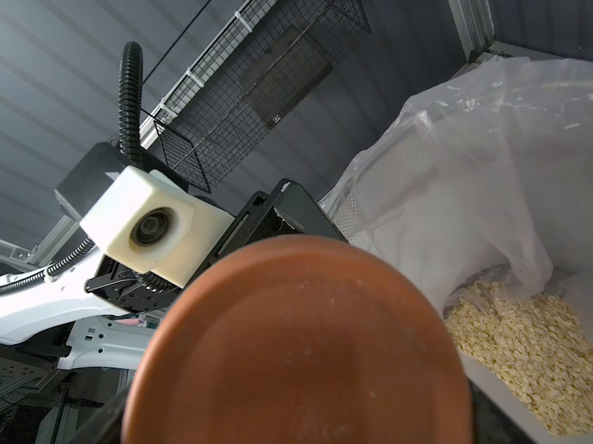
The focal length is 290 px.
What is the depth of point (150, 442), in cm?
6.7
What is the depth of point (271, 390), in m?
0.070
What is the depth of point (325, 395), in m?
0.071
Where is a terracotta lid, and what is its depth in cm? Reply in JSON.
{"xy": [301, 373], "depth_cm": 7.1}
